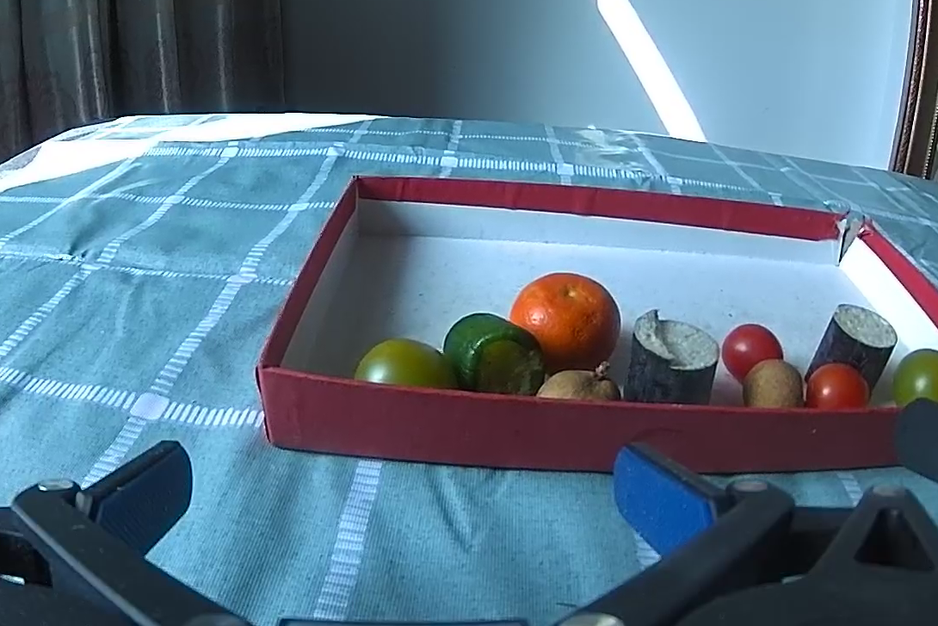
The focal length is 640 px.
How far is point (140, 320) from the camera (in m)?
0.286
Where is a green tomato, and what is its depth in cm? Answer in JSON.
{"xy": [401, 362], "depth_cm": 21.0}
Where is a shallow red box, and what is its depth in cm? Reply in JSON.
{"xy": [405, 257], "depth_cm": 34.3}
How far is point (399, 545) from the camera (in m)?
0.180
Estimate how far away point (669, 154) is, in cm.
56.8
